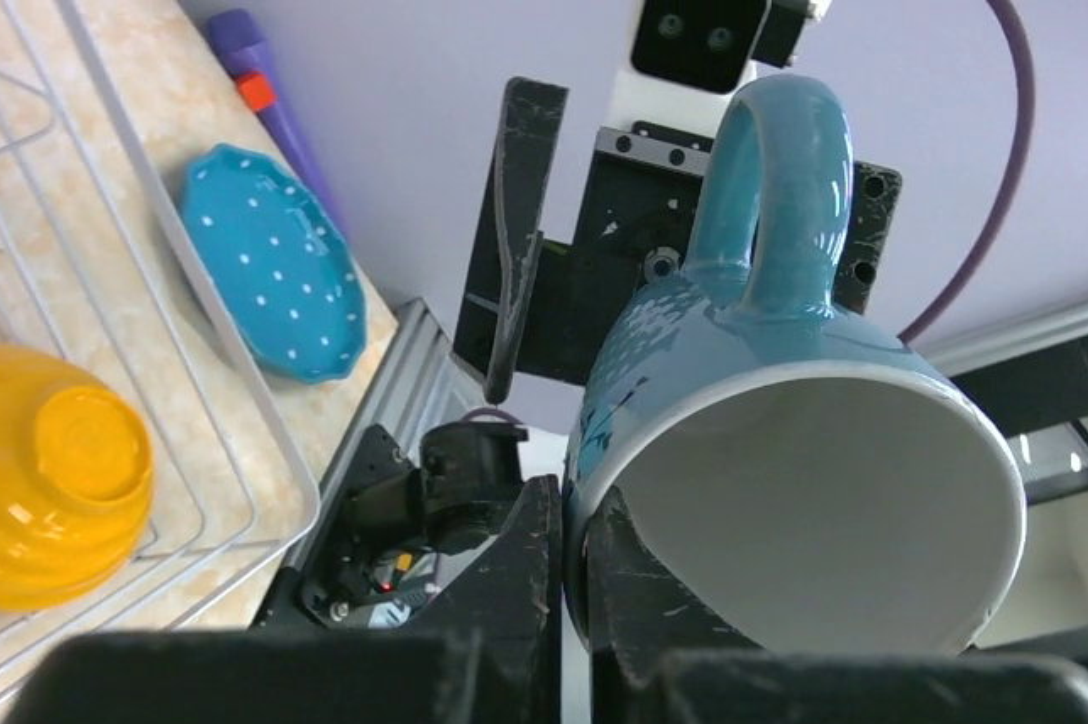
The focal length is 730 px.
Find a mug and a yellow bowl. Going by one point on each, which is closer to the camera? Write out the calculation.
Mug: at (804, 460), depth ≈ 17.5 cm
Yellow bowl: at (2, 474), depth ≈ 28.8 cm
Compare the depths: 17.5 < 28.8
Closer to the camera: mug
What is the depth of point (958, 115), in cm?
64.7
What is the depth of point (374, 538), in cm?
55.7
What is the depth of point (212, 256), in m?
0.527
